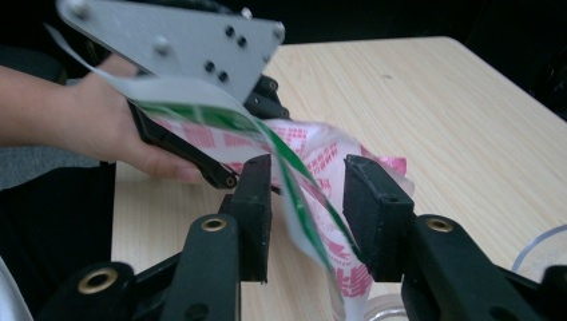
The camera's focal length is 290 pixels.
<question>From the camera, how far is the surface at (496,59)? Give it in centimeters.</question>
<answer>That's 129.5cm.</answer>
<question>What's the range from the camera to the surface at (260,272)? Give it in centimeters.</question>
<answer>Maybe 7.6cm.</answer>
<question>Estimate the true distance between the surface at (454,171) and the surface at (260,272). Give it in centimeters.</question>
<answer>approx 32.8cm</answer>
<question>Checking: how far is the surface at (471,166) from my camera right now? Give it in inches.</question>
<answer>Estimated at 13.5in.</answer>
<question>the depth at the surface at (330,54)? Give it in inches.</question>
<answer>Depth: 18.8in.</answer>
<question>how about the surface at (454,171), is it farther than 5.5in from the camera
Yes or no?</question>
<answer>Yes</answer>
